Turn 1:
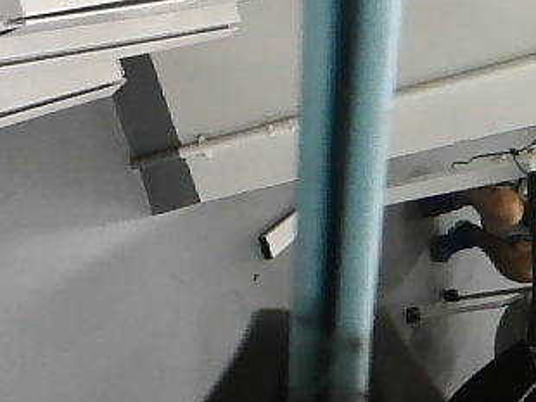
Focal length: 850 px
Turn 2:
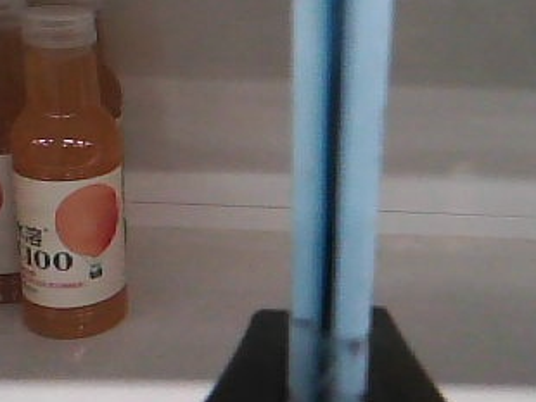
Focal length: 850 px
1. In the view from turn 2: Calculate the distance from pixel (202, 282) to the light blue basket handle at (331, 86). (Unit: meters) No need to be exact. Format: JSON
{"value_m": 0.5}
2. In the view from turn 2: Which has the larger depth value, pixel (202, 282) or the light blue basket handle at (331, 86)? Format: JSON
{"value": "pixel (202, 282)"}
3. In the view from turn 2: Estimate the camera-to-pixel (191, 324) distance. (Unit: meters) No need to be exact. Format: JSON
{"value_m": 0.5}
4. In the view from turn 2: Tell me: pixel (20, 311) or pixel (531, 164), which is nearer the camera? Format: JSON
{"value": "pixel (20, 311)"}
